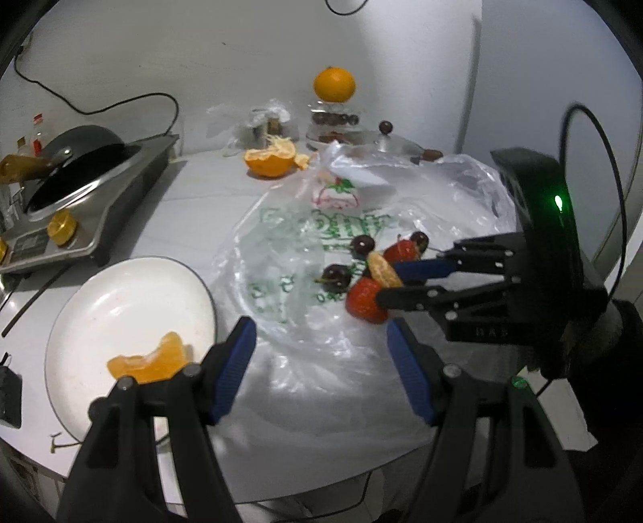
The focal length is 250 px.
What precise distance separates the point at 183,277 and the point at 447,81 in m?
0.945

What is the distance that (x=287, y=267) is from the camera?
9.73 inches

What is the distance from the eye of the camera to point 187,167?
0.473 m

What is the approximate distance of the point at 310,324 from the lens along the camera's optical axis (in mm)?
200

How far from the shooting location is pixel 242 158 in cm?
51.1

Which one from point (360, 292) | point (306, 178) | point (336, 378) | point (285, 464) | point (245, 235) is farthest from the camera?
point (306, 178)

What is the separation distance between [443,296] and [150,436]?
6.70 inches

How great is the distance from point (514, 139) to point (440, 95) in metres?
0.390

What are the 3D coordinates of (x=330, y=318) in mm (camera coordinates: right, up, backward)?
(9, -50, -207)

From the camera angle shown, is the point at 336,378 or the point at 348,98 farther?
the point at 348,98

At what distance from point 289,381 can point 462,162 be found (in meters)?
0.284

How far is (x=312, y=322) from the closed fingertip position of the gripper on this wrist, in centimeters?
7.3

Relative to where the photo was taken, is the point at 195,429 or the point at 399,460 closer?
the point at 195,429

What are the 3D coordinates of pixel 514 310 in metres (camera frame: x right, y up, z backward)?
(0.109, -0.029, -0.105)

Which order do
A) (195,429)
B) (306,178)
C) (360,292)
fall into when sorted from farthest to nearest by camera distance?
1. (306,178)
2. (360,292)
3. (195,429)

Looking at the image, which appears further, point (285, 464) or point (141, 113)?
point (141, 113)

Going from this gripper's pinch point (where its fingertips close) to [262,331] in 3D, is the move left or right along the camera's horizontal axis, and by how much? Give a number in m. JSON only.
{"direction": "left", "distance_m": 0.046}

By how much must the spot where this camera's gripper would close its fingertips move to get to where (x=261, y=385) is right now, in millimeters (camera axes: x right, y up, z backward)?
(-41, -54, -24)

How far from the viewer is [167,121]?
18.65 inches

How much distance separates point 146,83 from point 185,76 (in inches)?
4.32

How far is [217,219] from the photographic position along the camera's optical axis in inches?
12.41

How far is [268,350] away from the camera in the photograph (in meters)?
0.176

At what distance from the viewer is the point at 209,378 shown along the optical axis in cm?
7.1

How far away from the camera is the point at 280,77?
1.649 ft

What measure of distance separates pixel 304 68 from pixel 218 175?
1.234ft

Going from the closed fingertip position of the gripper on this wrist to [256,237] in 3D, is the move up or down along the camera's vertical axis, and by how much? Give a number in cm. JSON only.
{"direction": "up", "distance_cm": 5.6}

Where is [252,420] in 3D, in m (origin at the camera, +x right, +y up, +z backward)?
(-0.045, -0.106, -0.134)
